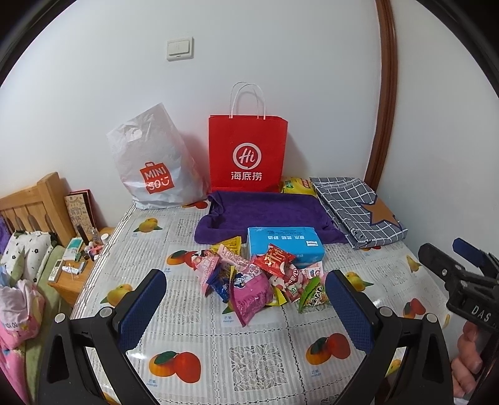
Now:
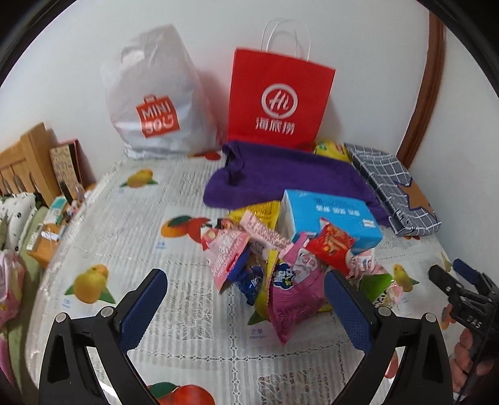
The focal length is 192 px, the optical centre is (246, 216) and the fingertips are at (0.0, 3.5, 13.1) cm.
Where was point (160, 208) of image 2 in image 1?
[165, 246]
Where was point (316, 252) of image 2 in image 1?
[259, 265]
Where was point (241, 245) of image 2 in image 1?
[214, 264]
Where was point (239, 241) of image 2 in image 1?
[213, 262]
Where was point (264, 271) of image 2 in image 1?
[229, 279]
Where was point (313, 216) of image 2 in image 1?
[264, 243]
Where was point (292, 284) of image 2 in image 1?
[245, 285]
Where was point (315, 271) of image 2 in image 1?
[258, 276]
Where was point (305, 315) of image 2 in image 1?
[255, 305]
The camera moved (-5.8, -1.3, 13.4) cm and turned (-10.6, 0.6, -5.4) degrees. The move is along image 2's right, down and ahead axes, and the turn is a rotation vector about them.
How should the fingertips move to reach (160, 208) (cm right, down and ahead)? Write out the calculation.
In image 1: (165, 246)
Lens distortion: small
Without the rotation = (165, 246) rotated by (10.6, -0.6, 5.4) degrees = (162, 203)
Shift in y = 203 - 208 = -5 px, too small to triangulate
Depth by eye ≈ 29.9 cm
Right of the camera ≈ -14.3 cm
Down from the camera ≈ -1.2 cm
From the fingertips = (right, down, depth) - fingertips = (-14.3, -1.2, 29.9) - (0.0, 3.5, 13.1) = (-14.3, -4.7, 16.8) cm
Would closing now pinch that exact spot? no
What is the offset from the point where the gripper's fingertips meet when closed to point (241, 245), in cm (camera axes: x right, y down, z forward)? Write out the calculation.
In image 1: (214, 264)
Lens distortion: small
Without the rotation = (214, 264) rotated by (10.6, -0.6, 5.4) degrees = (210, 224)
Shift in x = 210 - 241 = -31 px
Pixels from centre = 210 - 246 = -36 px
Depth = (focal length × move right - pixels from centre × move ahead) / shift = (192 × (-5.8) - (-36) × 13.4) / (-31) = (-1113.6 - (-482.4)) / (-31) = -631.2 / (-31) = 20.4 cm
Right of the camera = (x - centre x) × depth / focal length = (241 - 246) × 20.4 / 192 = -0.5 cm
Down from the camera = (y - centre y) × depth / focal length = (245 - 216) × 20.4 / 192 = 3.1 cm
From the fingertips = (right, down, depth) - fingertips = (-0.5, 3.1, 20.4) - (0.0, 3.5, 13.1) = (-0.5, -0.4, 7.3) cm
Would closing now pinch that exact spot? no
